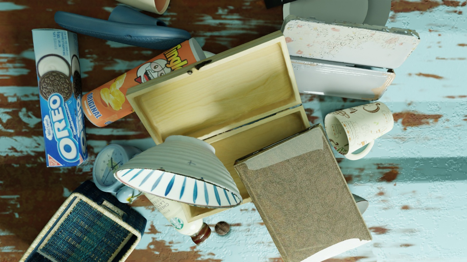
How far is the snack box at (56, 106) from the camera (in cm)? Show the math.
Edges: (54, 29), (69, 166)
Physical size across the line of sight ≈ 23.5 cm
Size in pixels = √((69 - 54)² + (166 - 29)²) = 138 px
Focal length ≈ 330 px
Depth = focal length × physical size / size in pixels = 330 × 23.5 / 138 = 56.2 cm
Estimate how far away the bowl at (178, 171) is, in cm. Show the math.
Edges: (117, 168), (241, 202)
Physical size across the line of sight ≈ 18.1 cm
Size in pixels = √((241 - 117)² + (202 - 168)²) = 129 px
Depth = focal length × physical size / size in pixels = 330 × 18.1 / 129 = 46.3 cm
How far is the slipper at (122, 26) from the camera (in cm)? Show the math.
Edges: (59, 11), (187, 39)
Physical size across the line of sight ≈ 20.8 cm
Size in pixels = √((187 - 59)² + (39 - 11)²) = 131 px
Depth = focal length × physical size / size in pixels = 330 × 20.8 / 131 = 52.4 cm
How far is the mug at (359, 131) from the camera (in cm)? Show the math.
Edges: (327, 137), (393, 121)
Physical size across the line of sight ≈ 12.6 cm
Size in pixels = √((393 - 327)² + (137 - 121)²) = 68 px
Depth = focal length × physical size / size in pixels = 330 × 12.6 / 68 = 61.1 cm
